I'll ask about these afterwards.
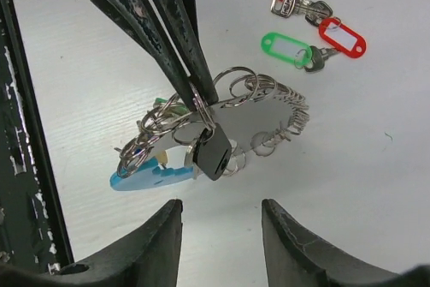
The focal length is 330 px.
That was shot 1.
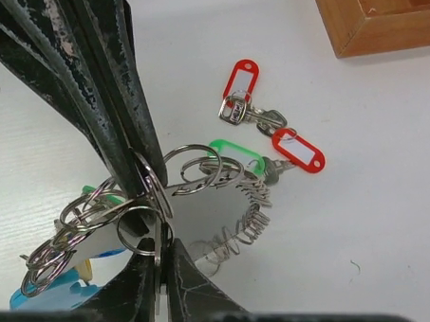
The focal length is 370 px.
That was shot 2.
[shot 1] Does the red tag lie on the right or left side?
Right

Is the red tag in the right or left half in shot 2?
Right

